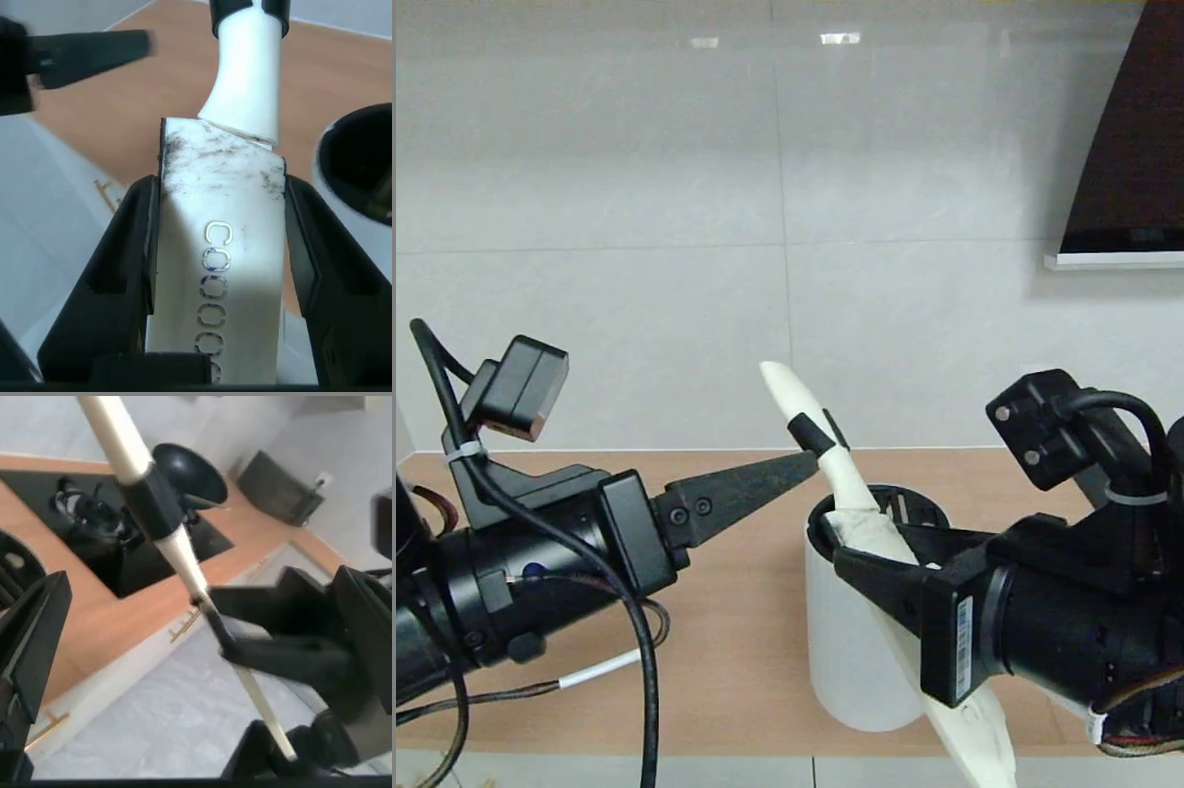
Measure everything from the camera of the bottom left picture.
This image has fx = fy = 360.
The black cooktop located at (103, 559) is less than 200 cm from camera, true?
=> Yep.
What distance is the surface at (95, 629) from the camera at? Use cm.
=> Maybe 56.9 cm.
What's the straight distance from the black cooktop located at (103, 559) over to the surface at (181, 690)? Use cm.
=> Approximately 120.9 cm.
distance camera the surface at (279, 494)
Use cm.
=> The surface at (279, 494) sits about 175.8 cm away.
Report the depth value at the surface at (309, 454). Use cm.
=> Close to 188.1 cm.
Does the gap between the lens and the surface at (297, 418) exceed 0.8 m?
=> Yep.
